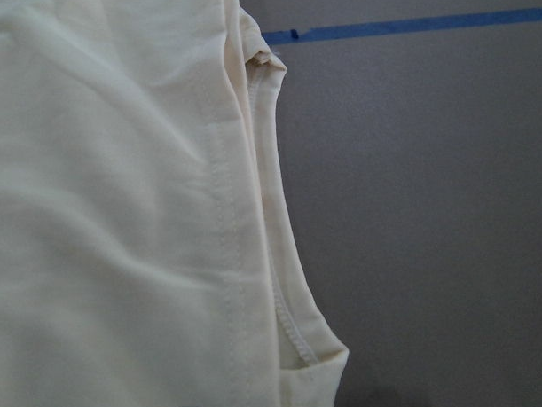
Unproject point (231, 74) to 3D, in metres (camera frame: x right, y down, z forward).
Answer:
(-0.020, -0.067, 0.212)

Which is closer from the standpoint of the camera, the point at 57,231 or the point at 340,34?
the point at 57,231

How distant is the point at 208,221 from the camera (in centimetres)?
18.4

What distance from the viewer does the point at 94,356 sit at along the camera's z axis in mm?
163

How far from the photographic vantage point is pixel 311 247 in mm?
186

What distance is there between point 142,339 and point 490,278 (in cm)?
14.8

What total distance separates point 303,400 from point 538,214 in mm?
135

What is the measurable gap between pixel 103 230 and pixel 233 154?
68 mm

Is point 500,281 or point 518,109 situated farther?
point 518,109

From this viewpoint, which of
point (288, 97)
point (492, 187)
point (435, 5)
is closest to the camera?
point (492, 187)

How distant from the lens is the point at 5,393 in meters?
0.157

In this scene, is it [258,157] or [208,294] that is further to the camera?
[258,157]

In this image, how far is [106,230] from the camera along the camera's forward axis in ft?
0.597

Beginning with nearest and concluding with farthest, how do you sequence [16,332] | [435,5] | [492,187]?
[16,332]
[492,187]
[435,5]

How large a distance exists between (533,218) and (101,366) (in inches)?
7.74

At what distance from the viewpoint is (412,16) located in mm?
243

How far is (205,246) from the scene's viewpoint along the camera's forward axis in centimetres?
18.0

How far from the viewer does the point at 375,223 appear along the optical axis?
0.189m

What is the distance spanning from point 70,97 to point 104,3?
0.071m

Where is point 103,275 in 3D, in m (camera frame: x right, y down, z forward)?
(-0.072, 0.031, 0.175)

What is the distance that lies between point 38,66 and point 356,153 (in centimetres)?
17.0

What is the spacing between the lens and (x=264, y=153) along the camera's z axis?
20.2 cm

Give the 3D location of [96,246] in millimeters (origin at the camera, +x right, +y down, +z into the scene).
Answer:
(-77, 19, 179)
